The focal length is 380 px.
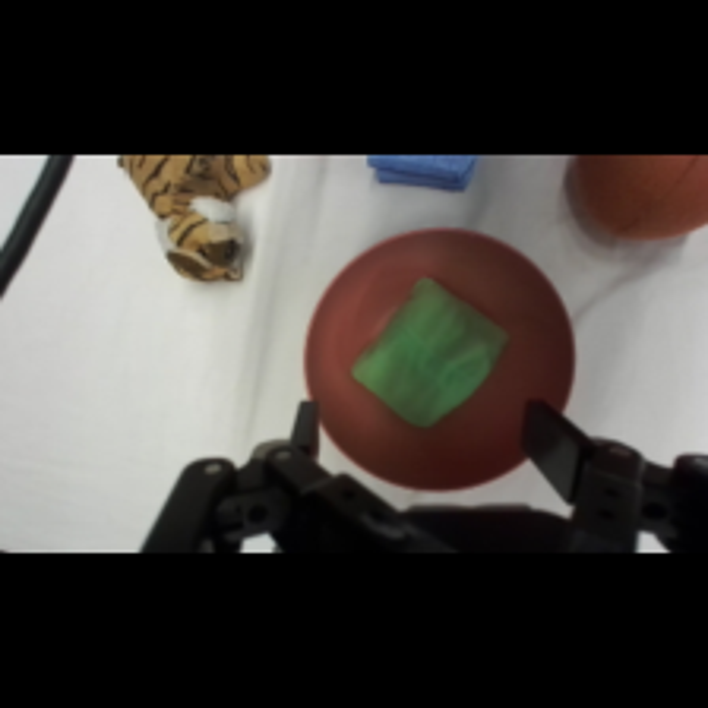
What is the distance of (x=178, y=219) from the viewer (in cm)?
27.2

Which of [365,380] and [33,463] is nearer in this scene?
[365,380]

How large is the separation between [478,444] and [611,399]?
115mm

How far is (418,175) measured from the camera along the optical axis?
0.277 meters

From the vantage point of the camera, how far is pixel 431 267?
0.282 meters

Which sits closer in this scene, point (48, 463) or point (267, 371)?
point (267, 371)

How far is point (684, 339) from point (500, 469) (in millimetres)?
179

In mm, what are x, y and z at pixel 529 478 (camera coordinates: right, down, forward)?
(143, 99, 314)

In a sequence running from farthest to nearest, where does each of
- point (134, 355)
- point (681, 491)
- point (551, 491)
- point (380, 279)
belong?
point (134, 355) > point (551, 491) > point (380, 279) > point (681, 491)

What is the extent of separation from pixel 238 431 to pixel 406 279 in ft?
0.643

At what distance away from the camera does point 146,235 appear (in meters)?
0.330

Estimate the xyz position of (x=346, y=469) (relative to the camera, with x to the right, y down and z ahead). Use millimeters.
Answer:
(-8, 96, 332)

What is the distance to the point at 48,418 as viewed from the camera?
1.182 ft

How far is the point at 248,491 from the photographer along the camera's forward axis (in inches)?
3.84

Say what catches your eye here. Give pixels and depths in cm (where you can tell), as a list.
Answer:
- green triangle (431, 352): 29.4 cm
- round red-orange fruit toy (640, 194): 23.0 cm
- striped tiger toy (194, 210): 27.1 cm
- blue block (425, 169)
- pink bowl (346, 323): 29.1 cm

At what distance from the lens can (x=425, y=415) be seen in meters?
0.302

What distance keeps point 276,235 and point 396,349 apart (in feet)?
0.452

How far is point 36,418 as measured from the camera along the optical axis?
362 millimetres
